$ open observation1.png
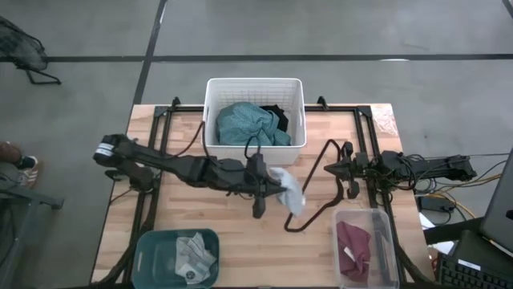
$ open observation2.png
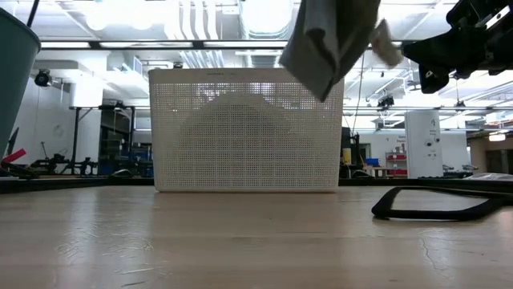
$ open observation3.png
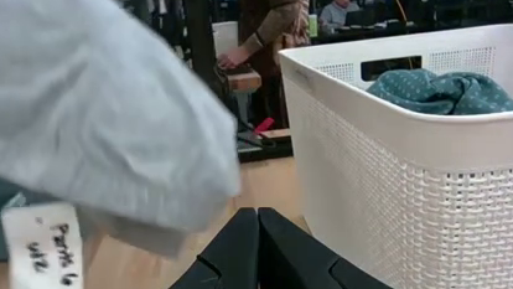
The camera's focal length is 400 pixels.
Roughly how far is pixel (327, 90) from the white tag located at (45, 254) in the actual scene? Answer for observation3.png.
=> 0.215 meters.
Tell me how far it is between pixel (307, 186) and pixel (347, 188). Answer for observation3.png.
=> 0.164 meters.
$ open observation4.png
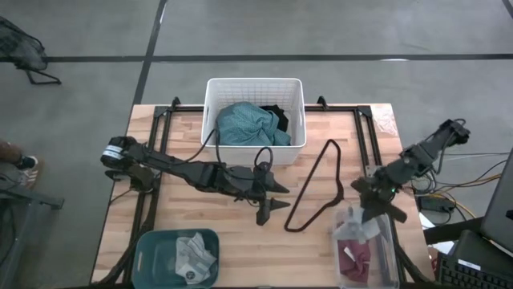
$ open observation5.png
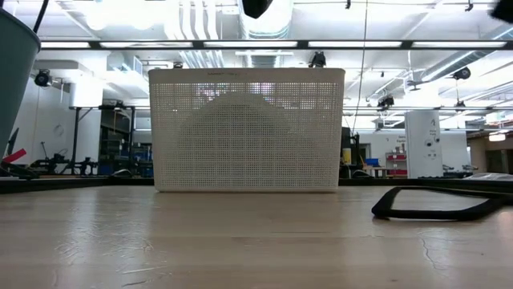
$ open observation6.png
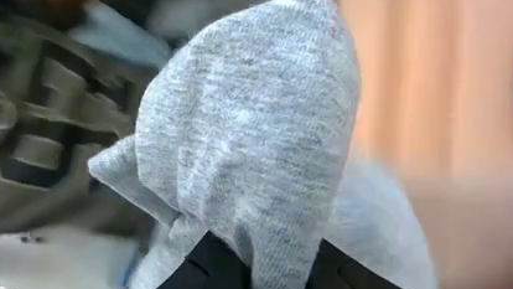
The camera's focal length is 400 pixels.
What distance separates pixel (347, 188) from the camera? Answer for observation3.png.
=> 0.300 meters.
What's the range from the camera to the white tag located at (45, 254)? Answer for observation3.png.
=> 0.183 meters.
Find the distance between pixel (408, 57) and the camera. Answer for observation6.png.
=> 0.397 meters.
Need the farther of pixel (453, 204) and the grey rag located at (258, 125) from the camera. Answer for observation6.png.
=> Pixel (453, 204).
